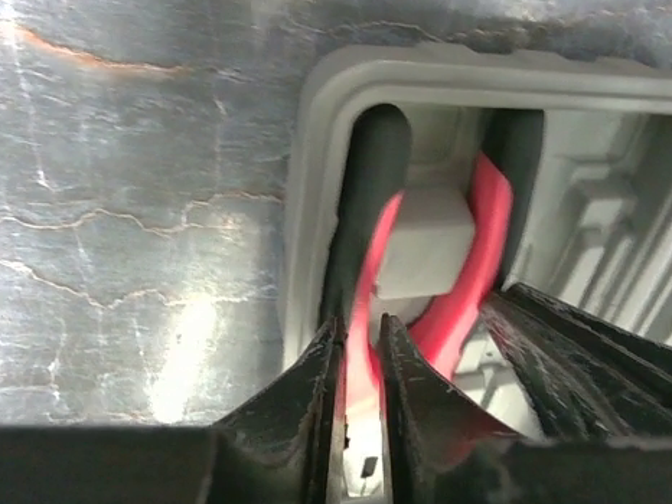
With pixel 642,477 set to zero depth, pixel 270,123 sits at 10.8 cm.
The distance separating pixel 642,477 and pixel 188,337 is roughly 15.6 cm.
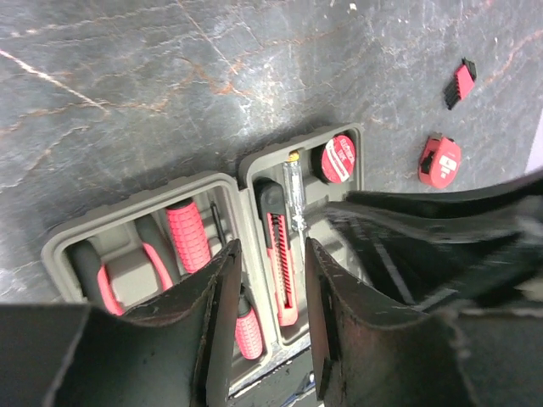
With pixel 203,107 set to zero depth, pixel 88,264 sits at -3.5 cm.
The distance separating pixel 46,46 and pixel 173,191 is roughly 9.9 cm.
